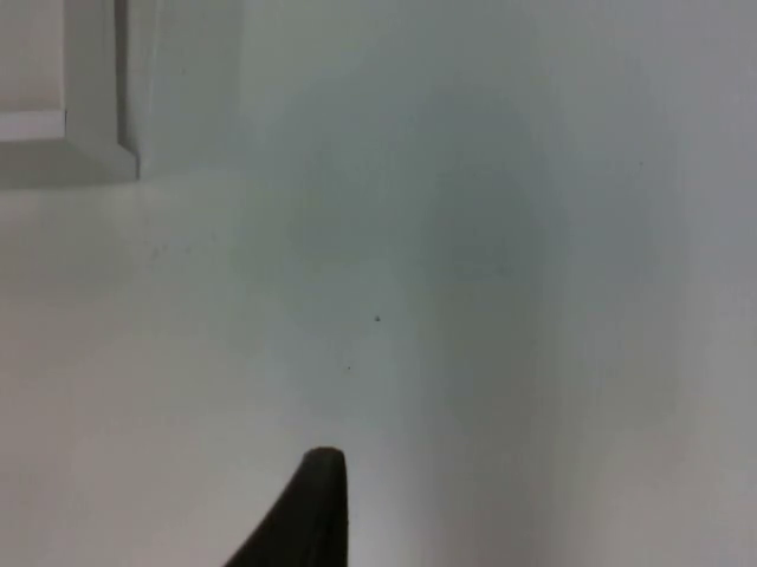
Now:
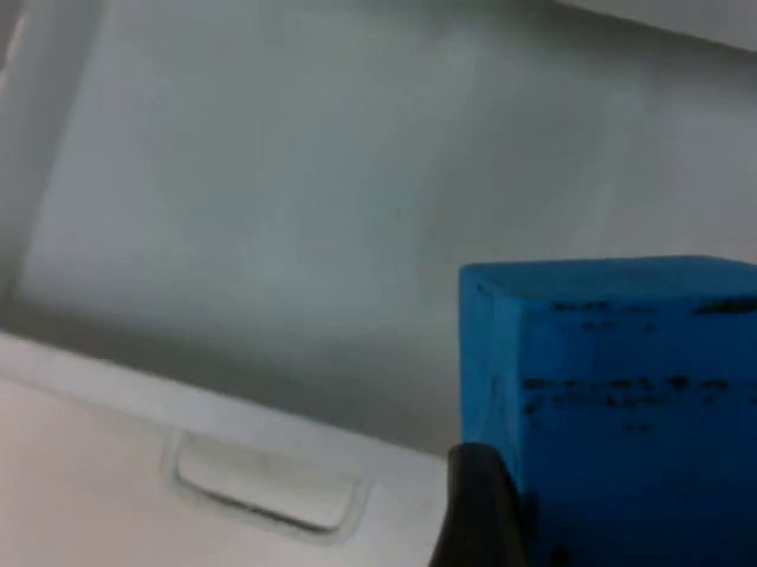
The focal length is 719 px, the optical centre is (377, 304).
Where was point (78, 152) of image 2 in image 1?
out of view
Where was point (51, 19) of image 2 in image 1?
out of view
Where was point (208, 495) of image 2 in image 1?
out of view
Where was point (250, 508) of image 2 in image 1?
out of view
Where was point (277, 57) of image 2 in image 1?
out of view
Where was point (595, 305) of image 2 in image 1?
moved
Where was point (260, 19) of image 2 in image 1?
out of view
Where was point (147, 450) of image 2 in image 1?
out of view
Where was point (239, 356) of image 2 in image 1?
out of view
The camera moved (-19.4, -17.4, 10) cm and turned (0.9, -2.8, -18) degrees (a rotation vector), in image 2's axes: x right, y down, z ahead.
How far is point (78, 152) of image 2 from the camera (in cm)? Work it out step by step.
Match in image 1: out of view, so can't triangulate
Depth by eye ≈ 30.0 cm
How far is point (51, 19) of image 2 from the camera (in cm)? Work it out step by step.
Match in image 1: out of view, so can't triangulate
Depth by eye ≈ 28.8 cm
